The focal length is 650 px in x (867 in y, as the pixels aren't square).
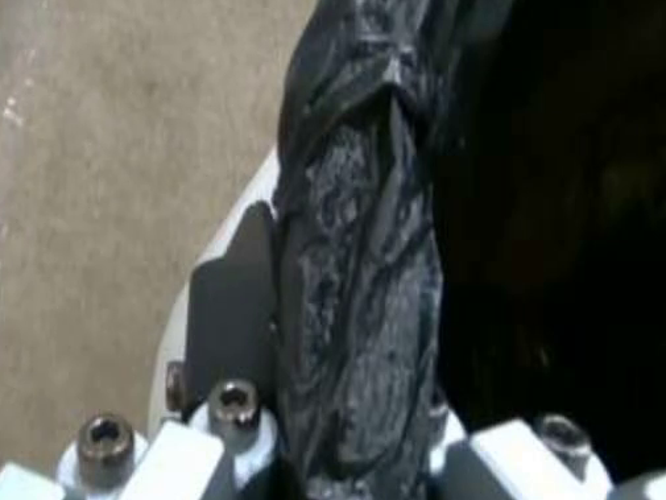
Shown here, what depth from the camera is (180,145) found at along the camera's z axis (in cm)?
64.2

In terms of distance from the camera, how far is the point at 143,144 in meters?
0.626

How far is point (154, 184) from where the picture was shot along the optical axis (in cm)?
60.7

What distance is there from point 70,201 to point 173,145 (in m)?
0.119

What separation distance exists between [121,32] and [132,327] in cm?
29.4

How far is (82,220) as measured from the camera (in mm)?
555

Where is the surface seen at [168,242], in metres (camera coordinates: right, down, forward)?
(-0.152, -0.006, 0.580)

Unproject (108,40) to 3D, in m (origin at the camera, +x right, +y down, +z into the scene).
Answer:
(-0.246, -0.173, 0.680)

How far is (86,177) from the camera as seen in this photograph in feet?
1.903

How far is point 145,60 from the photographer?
685 millimetres

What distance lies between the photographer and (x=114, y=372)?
19.60 inches

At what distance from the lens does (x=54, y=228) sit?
0.540m

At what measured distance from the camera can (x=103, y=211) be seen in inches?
22.40

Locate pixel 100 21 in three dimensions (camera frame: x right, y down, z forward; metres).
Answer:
(-0.259, -0.192, 0.690)
